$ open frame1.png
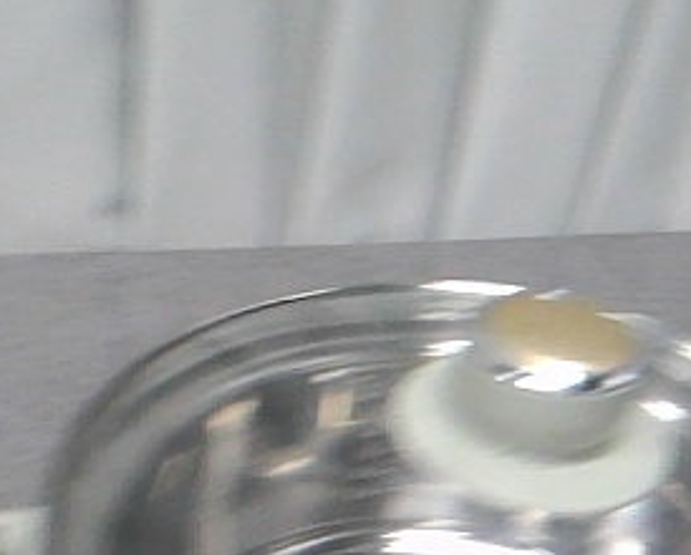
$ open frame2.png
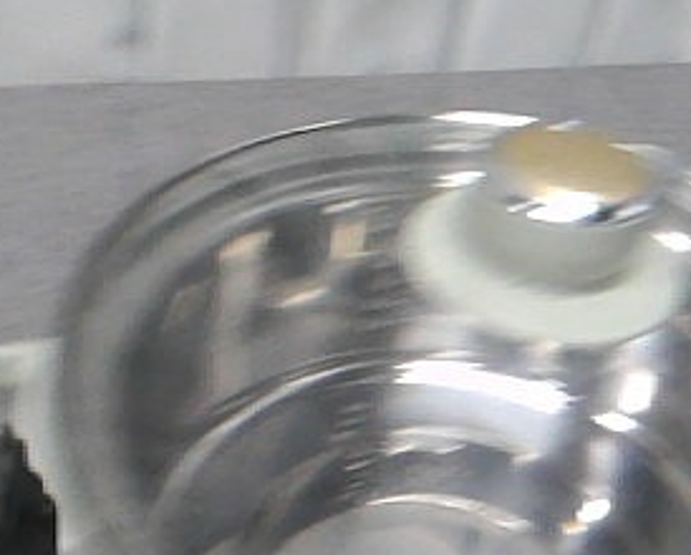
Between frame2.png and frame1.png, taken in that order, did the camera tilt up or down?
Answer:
up
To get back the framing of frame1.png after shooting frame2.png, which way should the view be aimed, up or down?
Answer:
up
